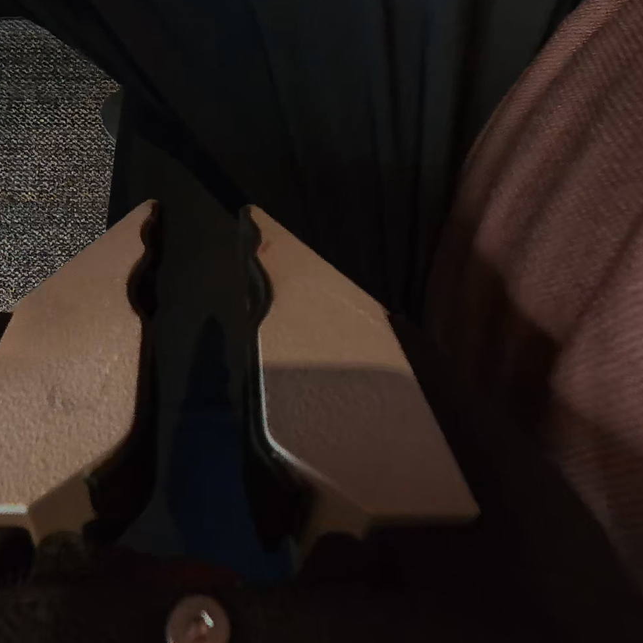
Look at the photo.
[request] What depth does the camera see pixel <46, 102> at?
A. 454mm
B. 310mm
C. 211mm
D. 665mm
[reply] D
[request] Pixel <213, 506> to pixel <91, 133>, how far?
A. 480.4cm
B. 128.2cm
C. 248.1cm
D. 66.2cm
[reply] D
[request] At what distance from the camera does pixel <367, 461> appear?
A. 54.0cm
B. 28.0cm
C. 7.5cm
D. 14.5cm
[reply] C
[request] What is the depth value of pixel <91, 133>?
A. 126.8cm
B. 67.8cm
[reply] B
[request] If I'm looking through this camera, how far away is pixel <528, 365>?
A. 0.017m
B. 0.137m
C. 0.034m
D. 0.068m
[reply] B
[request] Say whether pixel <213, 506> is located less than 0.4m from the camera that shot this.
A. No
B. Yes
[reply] B
